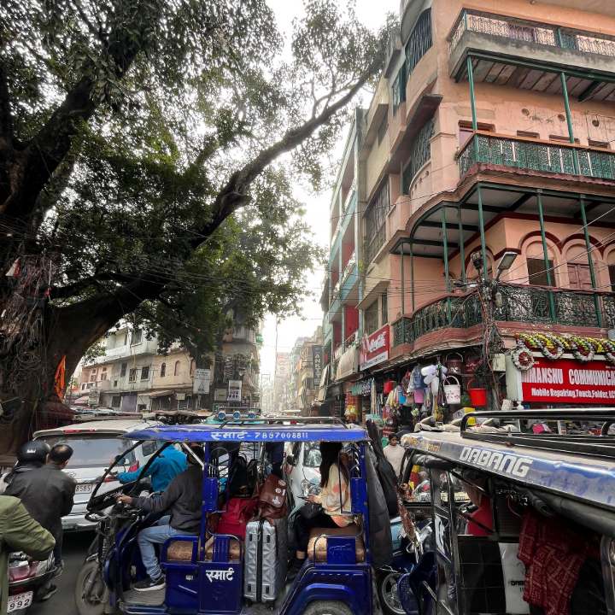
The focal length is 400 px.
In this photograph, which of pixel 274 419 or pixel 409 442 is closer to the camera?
pixel 409 442

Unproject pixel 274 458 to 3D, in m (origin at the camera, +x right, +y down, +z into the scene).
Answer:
(-0.50, 2.31, 6.15)

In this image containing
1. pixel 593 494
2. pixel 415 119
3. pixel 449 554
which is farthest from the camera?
pixel 415 119

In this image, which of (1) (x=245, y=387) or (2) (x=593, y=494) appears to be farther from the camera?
(1) (x=245, y=387)

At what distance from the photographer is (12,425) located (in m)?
10.3

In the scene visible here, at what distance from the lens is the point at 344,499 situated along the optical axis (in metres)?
4.22

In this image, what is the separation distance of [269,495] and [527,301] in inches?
328

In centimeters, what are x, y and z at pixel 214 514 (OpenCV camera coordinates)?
(-98, 219, 424)

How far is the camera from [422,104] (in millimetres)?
12875

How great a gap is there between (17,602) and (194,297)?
11781 mm

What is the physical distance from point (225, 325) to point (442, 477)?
1801 centimetres

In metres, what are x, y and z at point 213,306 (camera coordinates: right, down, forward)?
(-3.83, -0.05, 16.41)

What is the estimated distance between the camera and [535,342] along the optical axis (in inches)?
358

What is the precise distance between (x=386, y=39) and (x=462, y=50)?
18.6ft

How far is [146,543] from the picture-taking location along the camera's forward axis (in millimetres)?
4273

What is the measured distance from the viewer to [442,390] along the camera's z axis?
9.88m

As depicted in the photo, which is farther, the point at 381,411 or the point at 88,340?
the point at 381,411

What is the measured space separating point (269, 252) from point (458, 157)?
26.7 ft

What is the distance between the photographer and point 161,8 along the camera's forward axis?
8289 millimetres

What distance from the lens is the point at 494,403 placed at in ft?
30.1

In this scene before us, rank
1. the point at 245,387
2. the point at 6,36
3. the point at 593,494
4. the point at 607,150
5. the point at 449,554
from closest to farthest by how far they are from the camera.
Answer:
the point at 593,494, the point at 449,554, the point at 6,36, the point at 607,150, the point at 245,387

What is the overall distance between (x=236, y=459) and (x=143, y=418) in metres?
5.72

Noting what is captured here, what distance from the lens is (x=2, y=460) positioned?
8.59 m
